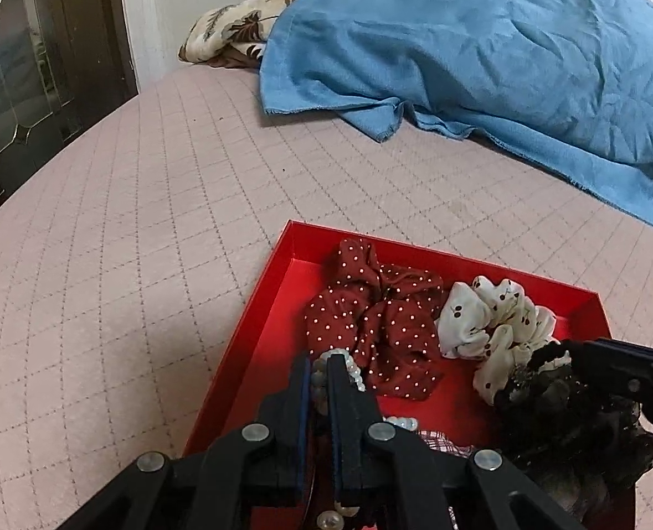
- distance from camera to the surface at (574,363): 12 cm
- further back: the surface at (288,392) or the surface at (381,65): the surface at (381,65)
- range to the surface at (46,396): 15 cm
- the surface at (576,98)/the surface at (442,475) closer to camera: the surface at (442,475)
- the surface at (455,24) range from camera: 37 cm
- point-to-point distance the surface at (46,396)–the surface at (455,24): 61 cm
